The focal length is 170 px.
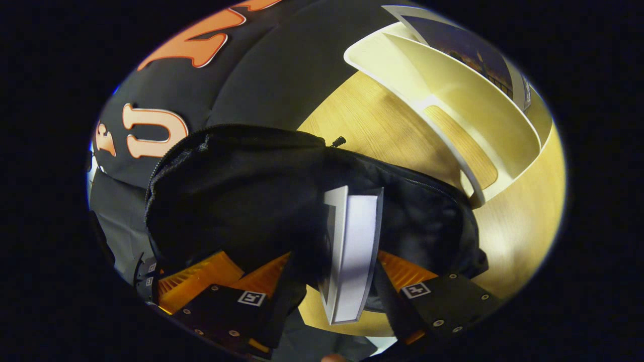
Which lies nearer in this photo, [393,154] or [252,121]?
[393,154]

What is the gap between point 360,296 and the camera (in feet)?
0.302

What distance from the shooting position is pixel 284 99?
15.88 inches

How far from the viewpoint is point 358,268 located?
0.308 ft

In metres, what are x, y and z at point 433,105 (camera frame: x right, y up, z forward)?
(0.193, 0.158, 0.198)

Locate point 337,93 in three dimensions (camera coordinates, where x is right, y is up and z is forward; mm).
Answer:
(44, 317, 418)

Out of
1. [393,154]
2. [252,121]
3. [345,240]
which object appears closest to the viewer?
[345,240]

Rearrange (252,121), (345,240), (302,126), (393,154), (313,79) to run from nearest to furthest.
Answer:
(345,240) < (393,154) < (313,79) < (252,121) < (302,126)

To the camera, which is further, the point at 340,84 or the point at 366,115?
the point at 340,84

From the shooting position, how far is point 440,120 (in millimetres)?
190

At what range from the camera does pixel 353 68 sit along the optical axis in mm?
353

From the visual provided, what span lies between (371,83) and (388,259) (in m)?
0.432

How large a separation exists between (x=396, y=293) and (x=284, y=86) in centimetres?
50.1

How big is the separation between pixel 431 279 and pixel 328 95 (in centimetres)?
54.6

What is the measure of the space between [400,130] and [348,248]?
25.6 cm

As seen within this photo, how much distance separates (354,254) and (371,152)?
10.01 inches

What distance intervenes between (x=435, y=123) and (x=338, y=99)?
30.1 cm

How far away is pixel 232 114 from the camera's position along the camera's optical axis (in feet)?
1.228

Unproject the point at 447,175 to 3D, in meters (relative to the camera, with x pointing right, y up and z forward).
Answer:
(0.180, 0.016, 0.182)

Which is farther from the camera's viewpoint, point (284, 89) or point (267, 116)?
point (267, 116)

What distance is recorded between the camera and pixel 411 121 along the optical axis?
23.7 centimetres

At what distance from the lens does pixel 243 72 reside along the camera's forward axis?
0.865 feet

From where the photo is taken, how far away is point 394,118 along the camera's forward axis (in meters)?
0.265
